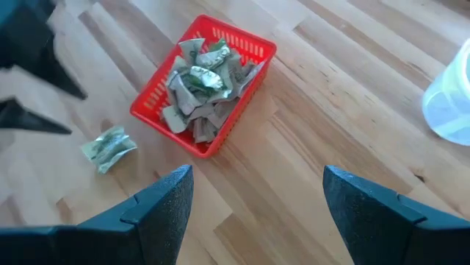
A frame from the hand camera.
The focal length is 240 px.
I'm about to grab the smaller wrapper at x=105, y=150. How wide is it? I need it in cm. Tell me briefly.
Looks like 5.9 cm.
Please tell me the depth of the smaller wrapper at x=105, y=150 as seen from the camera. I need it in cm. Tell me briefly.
32.1 cm or so.
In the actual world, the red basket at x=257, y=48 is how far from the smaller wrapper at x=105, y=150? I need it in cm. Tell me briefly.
approx 24.1 cm
